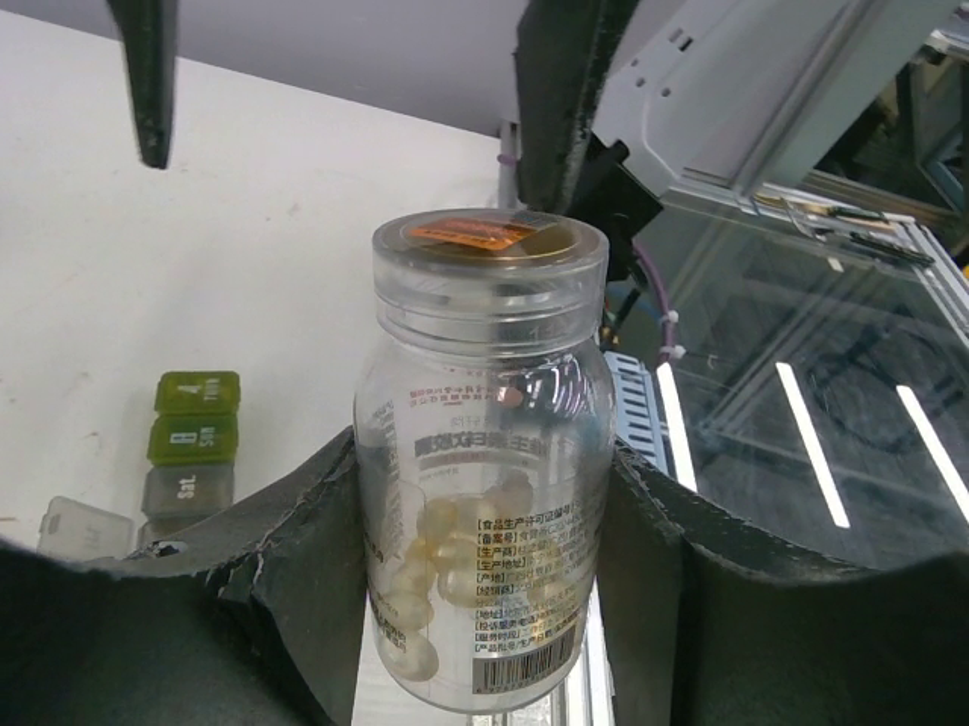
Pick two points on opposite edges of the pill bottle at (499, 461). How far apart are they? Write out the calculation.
Actual size ≈ 4.6 cm
Edges: (359, 461), (609, 461)
Size in pixels = 609 - 359 = 250 px
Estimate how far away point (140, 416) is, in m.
0.326
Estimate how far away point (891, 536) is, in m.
0.409
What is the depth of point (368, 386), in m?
0.105
